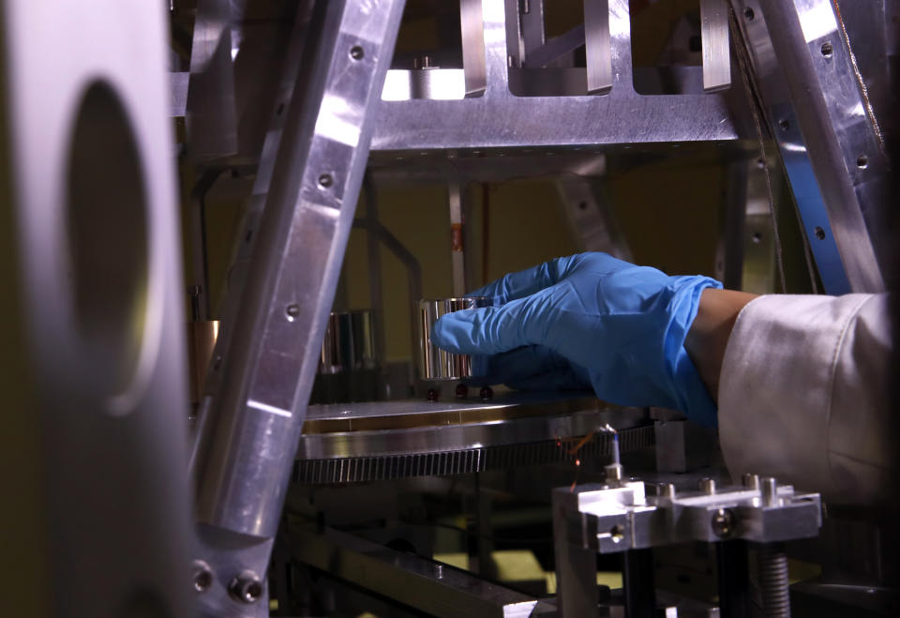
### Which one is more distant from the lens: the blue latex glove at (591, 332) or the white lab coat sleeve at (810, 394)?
blue latex glove

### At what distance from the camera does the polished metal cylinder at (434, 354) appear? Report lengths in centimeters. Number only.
98.4

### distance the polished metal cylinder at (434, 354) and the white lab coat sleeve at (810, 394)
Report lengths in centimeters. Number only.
30.1

